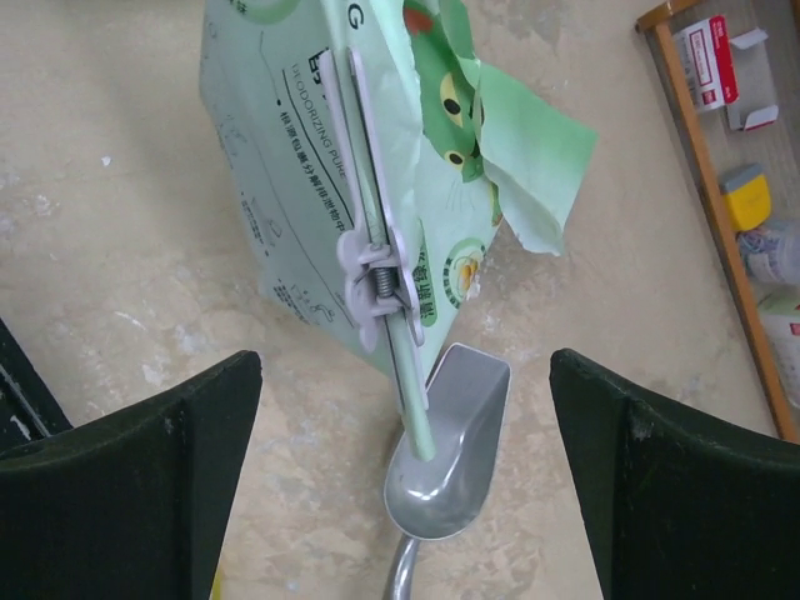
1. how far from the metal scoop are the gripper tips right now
26.3 cm
